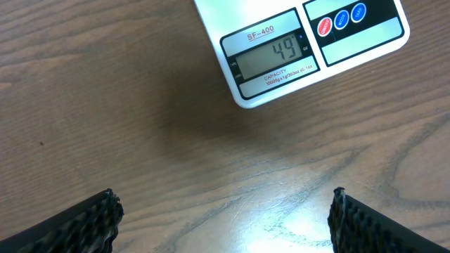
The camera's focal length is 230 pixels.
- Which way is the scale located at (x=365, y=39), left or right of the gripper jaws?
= right
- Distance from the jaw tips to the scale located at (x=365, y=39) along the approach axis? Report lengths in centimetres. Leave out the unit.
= 12
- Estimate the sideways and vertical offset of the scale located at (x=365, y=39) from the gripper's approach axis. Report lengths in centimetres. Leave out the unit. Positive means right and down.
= 11, -6
